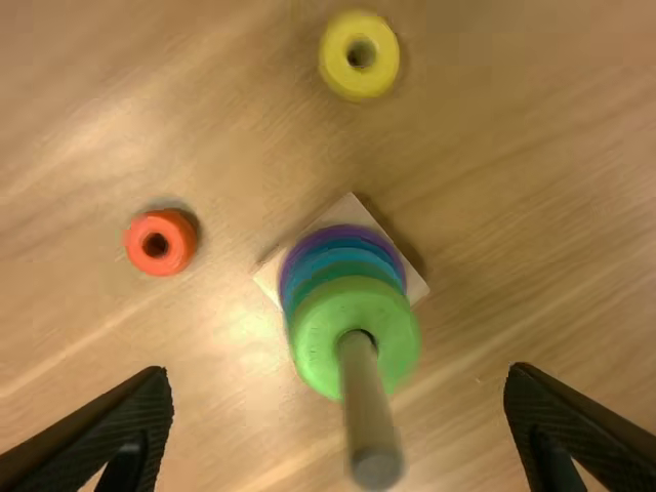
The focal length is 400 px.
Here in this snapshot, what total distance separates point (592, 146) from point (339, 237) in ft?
0.611

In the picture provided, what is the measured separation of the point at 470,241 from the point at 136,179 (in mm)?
228

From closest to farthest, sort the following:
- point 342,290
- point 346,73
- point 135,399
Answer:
point 135,399
point 342,290
point 346,73

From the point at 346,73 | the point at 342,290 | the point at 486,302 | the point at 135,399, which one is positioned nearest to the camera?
the point at 135,399

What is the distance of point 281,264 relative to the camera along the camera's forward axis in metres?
0.255

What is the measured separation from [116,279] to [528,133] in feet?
0.967

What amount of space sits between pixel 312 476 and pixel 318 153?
242 millimetres

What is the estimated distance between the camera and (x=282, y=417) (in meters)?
0.296

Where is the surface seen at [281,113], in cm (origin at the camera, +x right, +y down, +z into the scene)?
(-3.2, -8.4, 25.7)

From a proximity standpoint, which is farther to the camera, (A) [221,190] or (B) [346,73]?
(A) [221,190]

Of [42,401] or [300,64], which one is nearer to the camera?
[300,64]

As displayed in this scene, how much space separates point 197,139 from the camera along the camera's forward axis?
0.848 feet

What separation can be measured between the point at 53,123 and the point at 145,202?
74 millimetres

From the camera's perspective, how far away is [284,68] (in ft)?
0.827

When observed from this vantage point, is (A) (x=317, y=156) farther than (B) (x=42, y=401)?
No

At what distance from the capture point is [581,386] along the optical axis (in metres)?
0.297

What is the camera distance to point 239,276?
0.276 metres

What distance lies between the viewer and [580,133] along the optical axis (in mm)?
264

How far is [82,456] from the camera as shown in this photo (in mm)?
61

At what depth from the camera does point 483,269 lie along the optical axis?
0.279m

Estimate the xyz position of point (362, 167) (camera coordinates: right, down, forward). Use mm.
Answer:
(20, -50, 265)

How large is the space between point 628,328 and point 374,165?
0.729 ft

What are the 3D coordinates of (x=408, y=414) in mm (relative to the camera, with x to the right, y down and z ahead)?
(57, 127, 298)
